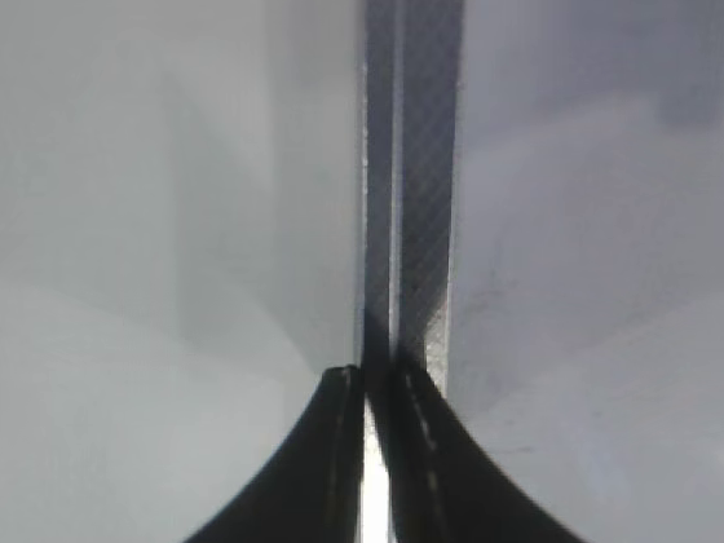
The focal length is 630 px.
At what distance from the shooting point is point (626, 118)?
0.389 ft

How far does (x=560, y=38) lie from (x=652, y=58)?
0.018 meters

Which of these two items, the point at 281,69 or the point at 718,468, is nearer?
the point at 281,69

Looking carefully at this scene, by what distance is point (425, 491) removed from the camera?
7.8 centimetres

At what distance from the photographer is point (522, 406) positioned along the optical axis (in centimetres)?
13.8

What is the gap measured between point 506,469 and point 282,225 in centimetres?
7.2

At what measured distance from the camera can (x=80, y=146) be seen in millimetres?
120

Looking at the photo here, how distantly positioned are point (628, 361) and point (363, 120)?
0.246ft

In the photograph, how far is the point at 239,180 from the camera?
0.124 m

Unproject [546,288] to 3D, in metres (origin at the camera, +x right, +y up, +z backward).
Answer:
(0.037, -0.004, -0.129)

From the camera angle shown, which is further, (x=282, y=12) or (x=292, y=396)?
(x=292, y=396)

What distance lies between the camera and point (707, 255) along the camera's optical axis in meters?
0.128

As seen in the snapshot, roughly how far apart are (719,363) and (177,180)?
0.118m

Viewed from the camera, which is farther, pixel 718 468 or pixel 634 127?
pixel 718 468

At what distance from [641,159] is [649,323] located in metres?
0.035

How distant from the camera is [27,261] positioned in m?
0.127

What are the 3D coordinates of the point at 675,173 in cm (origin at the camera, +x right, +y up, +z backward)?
(6.0, 1.9, -12.2)

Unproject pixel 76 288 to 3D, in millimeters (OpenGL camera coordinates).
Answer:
(-57, -3, -129)

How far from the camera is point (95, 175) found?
0.400 feet

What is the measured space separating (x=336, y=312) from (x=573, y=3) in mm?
74

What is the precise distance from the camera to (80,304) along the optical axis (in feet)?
0.428
